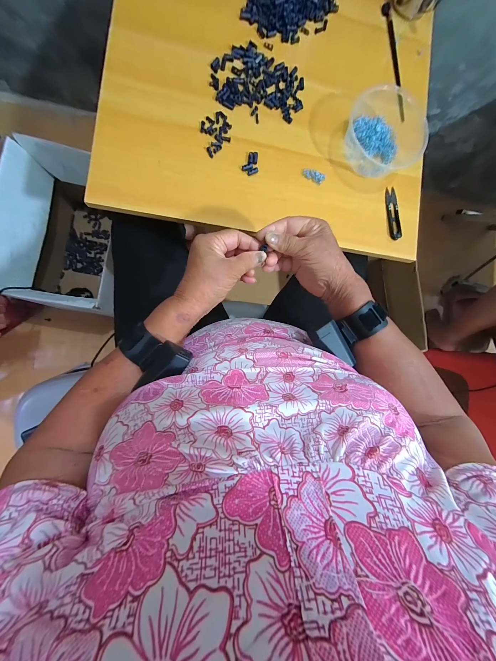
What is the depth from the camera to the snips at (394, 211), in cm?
44.6
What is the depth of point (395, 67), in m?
0.45
